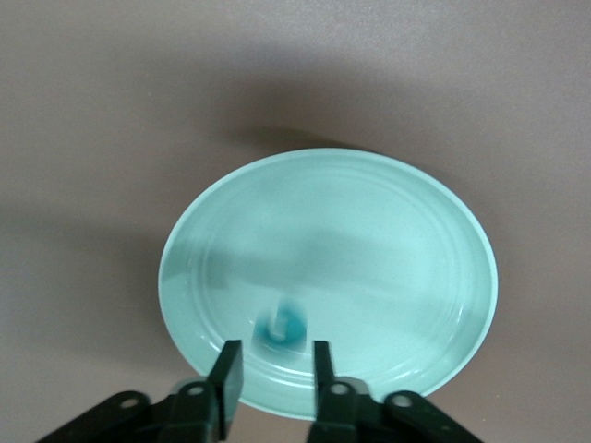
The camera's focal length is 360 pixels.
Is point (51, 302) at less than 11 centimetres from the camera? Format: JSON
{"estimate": false}

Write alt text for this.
Black gripper fingers at the edge of a light turquoise plate with a small blurred blue object.

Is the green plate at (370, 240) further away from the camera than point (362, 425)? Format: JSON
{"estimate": true}

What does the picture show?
It shows an open black gripper over a pale blue-green plate, with a small blurry blue object between the fingertips and the plate's middle.

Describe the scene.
A pale turquoise plate sits on a plain greyish-beige surface, with soft shadows around it. A small, blurry blue object is on or just above the plate, near its lower edge. Two black gripper fingers reach in from the bottom of the picture.

